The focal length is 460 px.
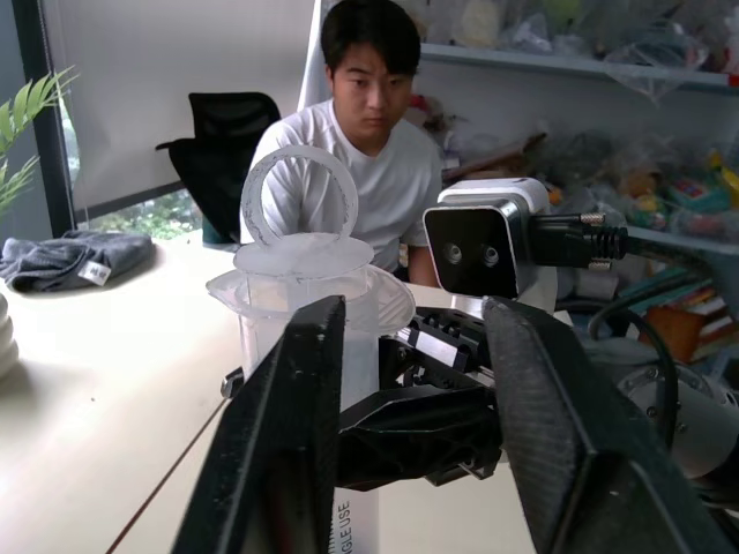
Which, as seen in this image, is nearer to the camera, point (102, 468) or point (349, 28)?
point (102, 468)

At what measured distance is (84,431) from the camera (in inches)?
14.60

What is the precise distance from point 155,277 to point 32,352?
204 mm

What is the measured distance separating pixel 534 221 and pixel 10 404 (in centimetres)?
45.0

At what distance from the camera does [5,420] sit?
371 mm

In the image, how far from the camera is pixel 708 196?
1394mm

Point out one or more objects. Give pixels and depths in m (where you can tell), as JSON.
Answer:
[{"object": "plunger ring", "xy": [298, 191]}, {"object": "person", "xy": [370, 151], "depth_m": 0.984}]

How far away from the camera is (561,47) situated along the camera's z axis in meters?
1.370

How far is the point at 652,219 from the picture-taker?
1.440 metres

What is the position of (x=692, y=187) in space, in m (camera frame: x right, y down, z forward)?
(1.029, -0.296, 1.437)

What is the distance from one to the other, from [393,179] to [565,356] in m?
0.985

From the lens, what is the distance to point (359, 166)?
3.233ft

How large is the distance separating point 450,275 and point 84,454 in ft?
1.079

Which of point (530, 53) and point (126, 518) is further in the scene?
point (530, 53)

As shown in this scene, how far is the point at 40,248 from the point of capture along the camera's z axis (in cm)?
58.9

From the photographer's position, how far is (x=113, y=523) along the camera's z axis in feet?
0.987

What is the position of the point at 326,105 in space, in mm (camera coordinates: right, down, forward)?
(-95, -376, 977)

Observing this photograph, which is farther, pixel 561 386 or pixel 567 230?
pixel 567 230
